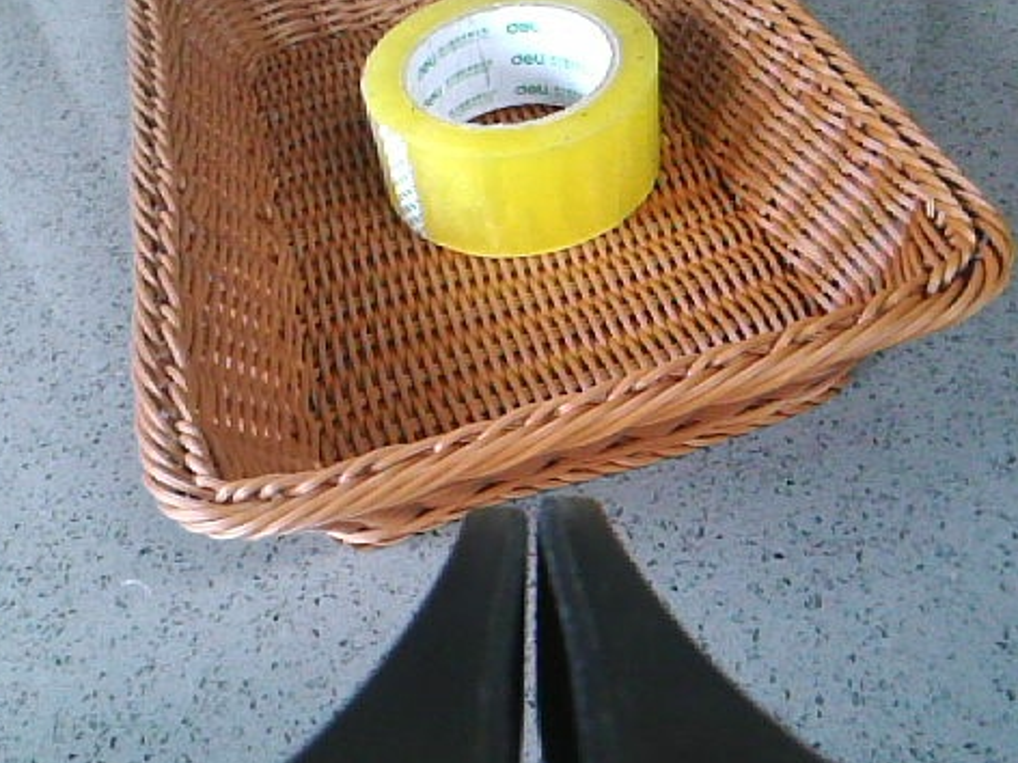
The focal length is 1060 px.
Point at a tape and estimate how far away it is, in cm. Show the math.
Pixel: (538, 186)
Opposite edges: (369, 119), (658, 119)
Size in the image = 658 - 369 = 289 px
Actual size ≈ 10.2 cm
Depth = focal length * actual size / size in the image = 1060 * 10.2 / 289 = 37.4 cm
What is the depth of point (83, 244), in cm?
43.0
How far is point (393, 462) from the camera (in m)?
0.255
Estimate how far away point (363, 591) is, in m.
0.309
